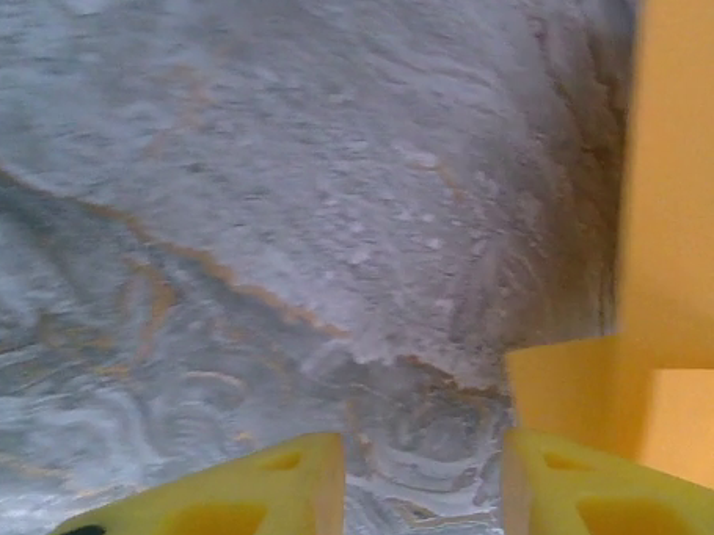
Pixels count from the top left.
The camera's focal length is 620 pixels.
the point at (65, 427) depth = 13.3 cm.
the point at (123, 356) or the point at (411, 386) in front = The point at (123, 356).
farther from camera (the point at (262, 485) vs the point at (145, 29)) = The point at (145, 29).
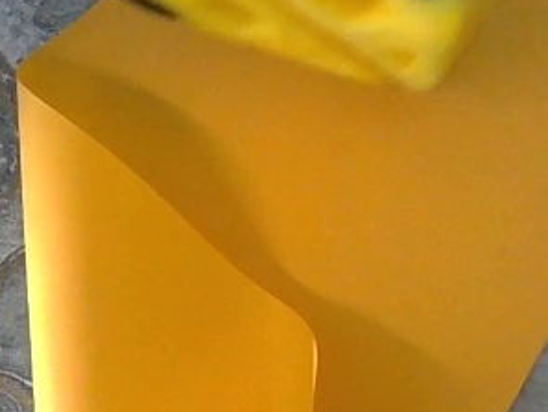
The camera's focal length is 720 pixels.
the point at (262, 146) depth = 11.8 cm.
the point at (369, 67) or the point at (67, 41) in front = The point at (369, 67).
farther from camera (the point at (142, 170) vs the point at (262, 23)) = The point at (142, 170).
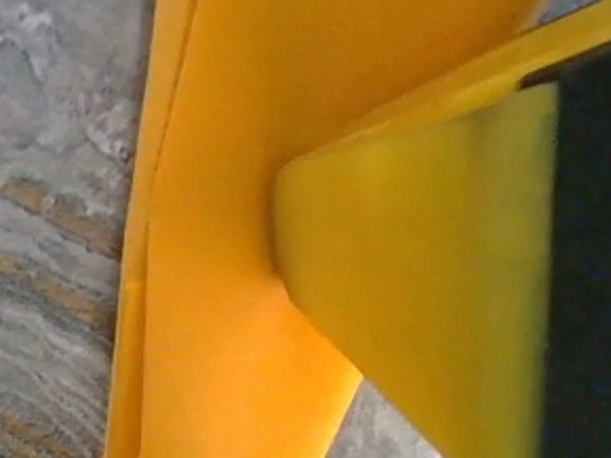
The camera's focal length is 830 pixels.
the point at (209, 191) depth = 8.7 cm.
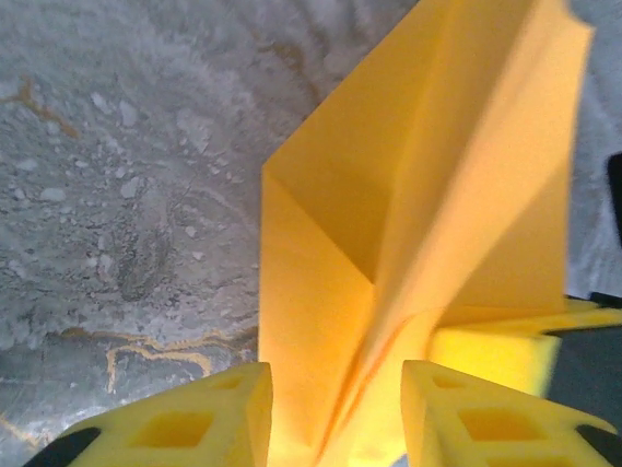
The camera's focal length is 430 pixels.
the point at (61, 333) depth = 10.1 cm.
